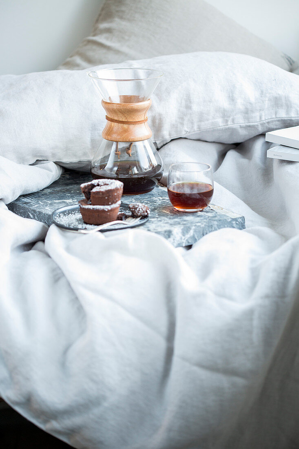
1. How far is the grey marble slab from where the picture was taken?
A: 1627 mm
B: 2388 mm
C: 3505 mm
D: 1109 mm
D
2. In this picture, how far from the camera is the chemex coffee maker?
A: 1095 mm
B: 1684 mm
A
3. I'm trying to tell which is farther from the camera, the silver fork or the surface at (153,118).
A: the surface at (153,118)
B: the silver fork
A
4. As seen in the photo, which lies farther from the camera: the surface at (63,385) or the leather cord tie?
A: the surface at (63,385)
B: the leather cord tie
B
5. Is the stemless drinking glass at (190,185) less than 700 mm from the camera?
A: Yes
B: No
B
6. I'd like the distance from the camera to the surface at (52,299).
A: 859 mm
B: 1402 mm
A
